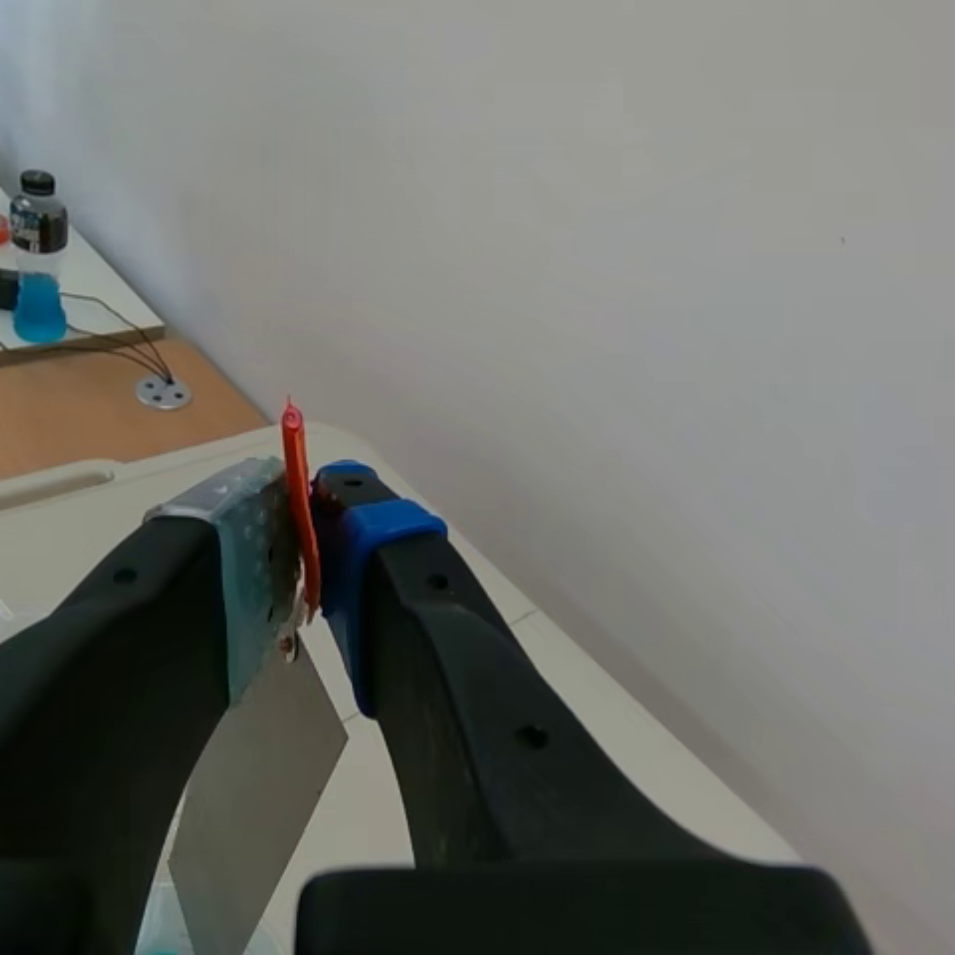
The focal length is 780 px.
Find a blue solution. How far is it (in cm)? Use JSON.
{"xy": [38, 313], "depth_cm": 105.7}
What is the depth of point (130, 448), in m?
0.961
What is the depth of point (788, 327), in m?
0.553
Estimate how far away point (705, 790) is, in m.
0.516
